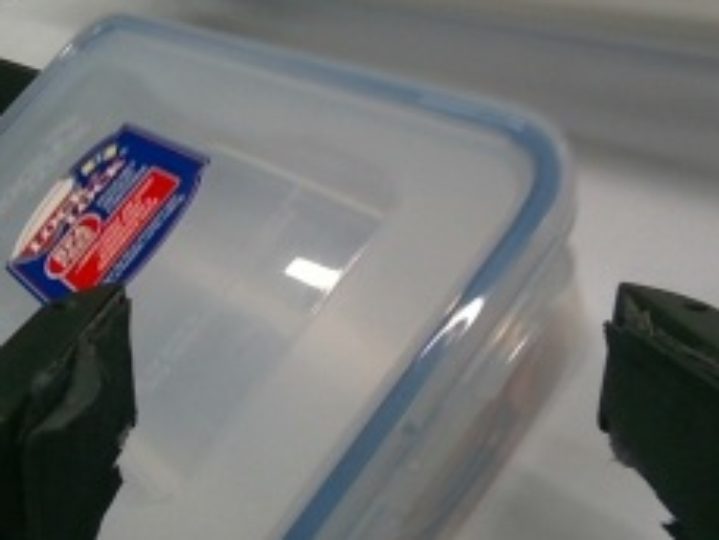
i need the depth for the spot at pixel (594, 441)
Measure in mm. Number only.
164
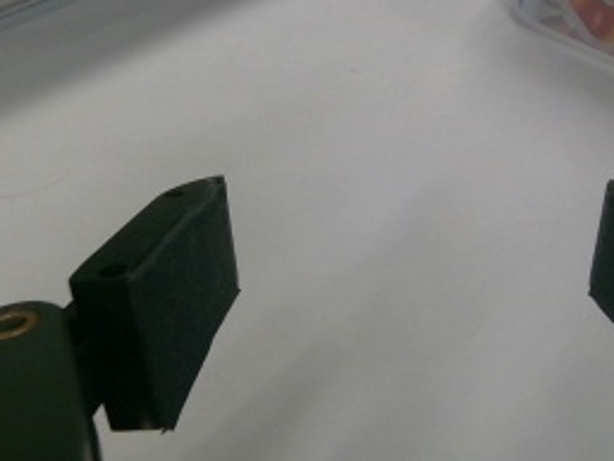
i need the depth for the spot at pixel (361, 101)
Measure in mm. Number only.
201
